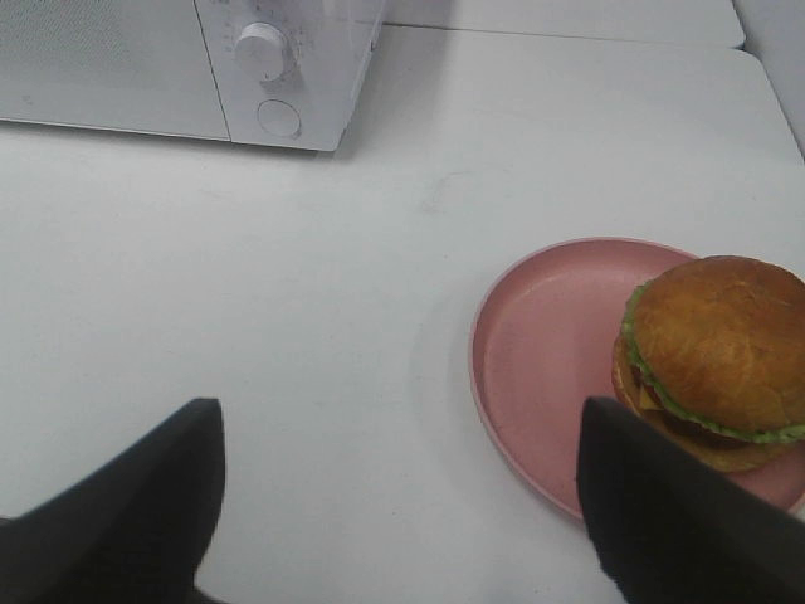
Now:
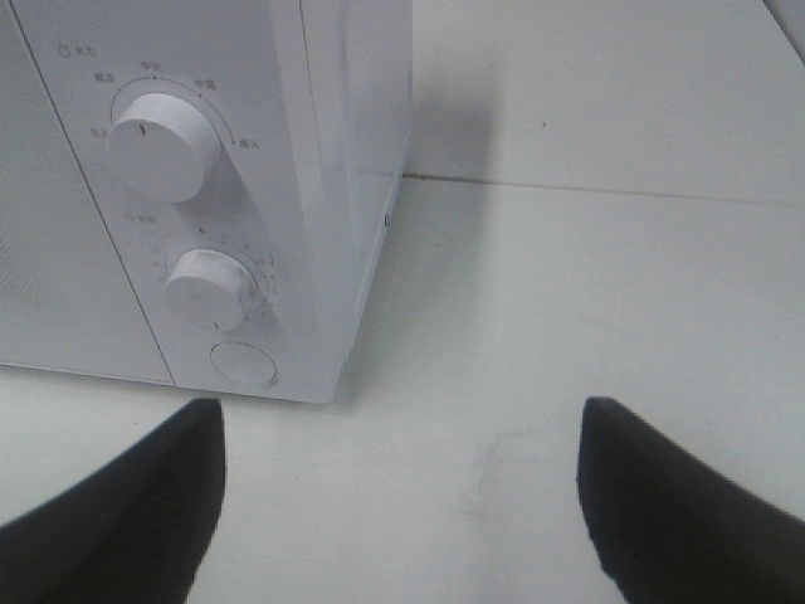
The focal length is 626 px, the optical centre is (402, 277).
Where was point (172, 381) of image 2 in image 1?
[229, 137]
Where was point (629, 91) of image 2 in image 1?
out of view
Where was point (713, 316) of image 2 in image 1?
[601, 110]
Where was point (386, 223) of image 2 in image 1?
[372, 48]
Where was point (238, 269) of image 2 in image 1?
[280, 36]
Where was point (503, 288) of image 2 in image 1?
[456, 95]
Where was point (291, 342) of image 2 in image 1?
[311, 98]
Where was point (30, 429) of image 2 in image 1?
[133, 171]
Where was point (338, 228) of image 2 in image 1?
[341, 22]
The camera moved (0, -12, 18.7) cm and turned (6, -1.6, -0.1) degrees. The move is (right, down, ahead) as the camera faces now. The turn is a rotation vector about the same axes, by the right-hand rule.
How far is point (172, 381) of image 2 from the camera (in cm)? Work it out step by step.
Match in image 1: (229, 137)
Lens distortion: small
Corrected for the turn = (229, 137) rotated by (-6, 1.6, 0.1) degrees = (251, 205)
Shift in y = 205 - 381 = -176 px
Pixels from centre = 205 - 277 = -72 px
Depth = (focal length · move down - pixels from centre · move ahead) / shift = (626 · (-12) - (-72) · 18.7) / (-176) = (-7512 - (-1346.4)) / (-176) = -6165.6 / (-176) = 35.0 cm
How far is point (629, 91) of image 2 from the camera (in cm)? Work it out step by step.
Match in image 1: out of view, so can't triangulate
Depth ≈ 63.8 cm
